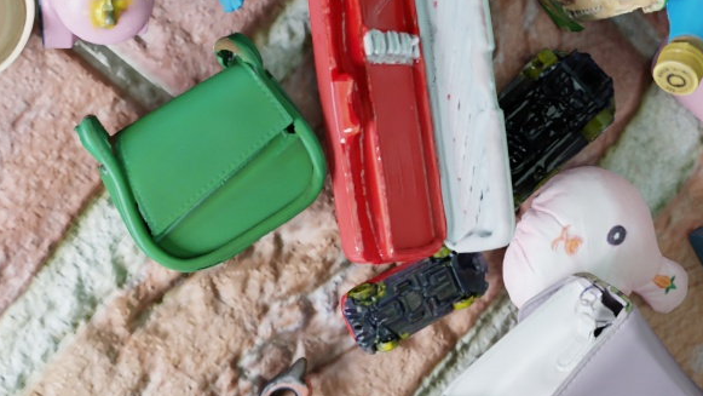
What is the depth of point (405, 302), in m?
0.750
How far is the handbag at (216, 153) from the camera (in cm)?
68.8
